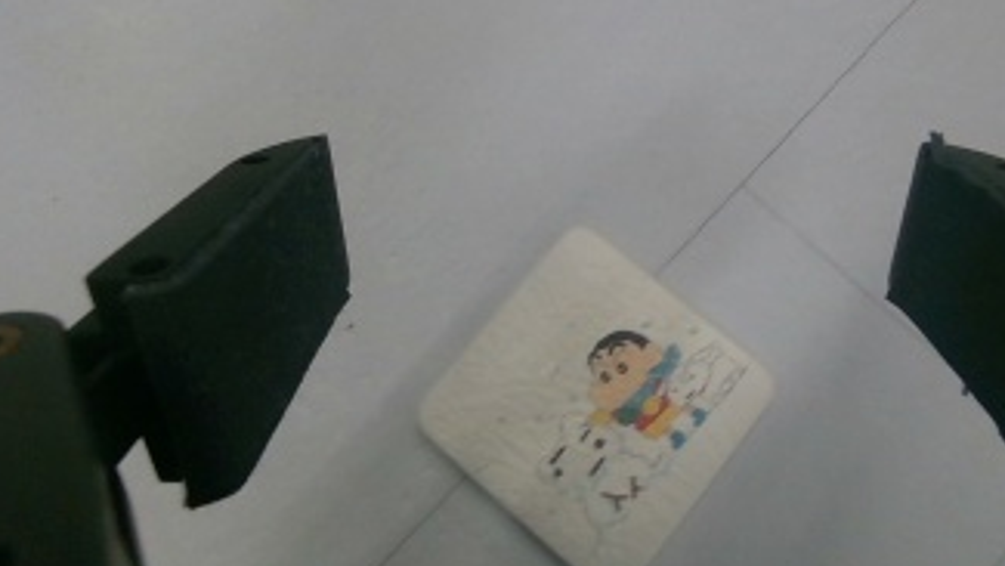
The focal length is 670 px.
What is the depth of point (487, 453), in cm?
14.1
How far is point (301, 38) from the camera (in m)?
0.169
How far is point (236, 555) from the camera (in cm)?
14.2
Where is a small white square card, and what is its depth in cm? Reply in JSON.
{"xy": [601, 400], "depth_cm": 14.2}
